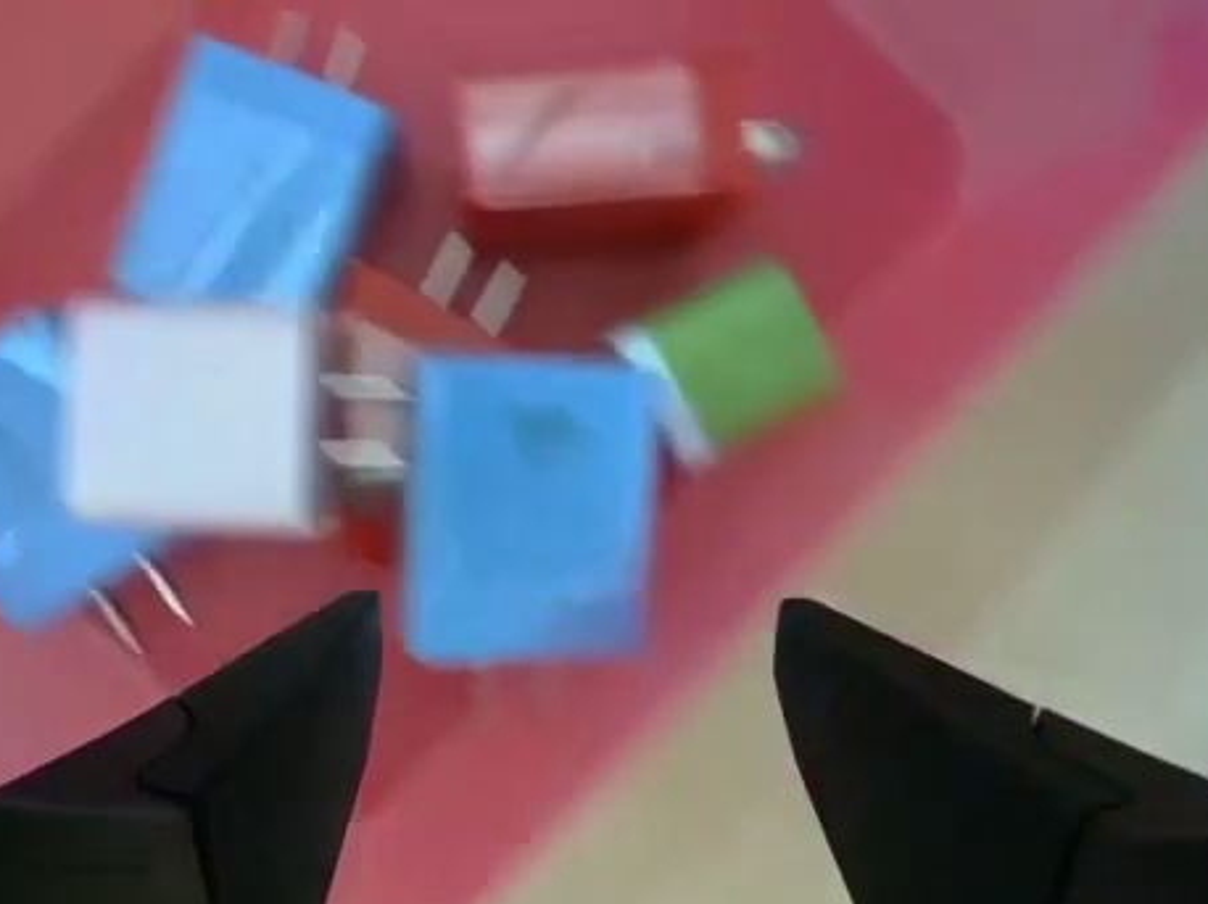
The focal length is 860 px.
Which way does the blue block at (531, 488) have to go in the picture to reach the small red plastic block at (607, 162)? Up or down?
up
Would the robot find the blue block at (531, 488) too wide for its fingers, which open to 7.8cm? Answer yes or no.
No.
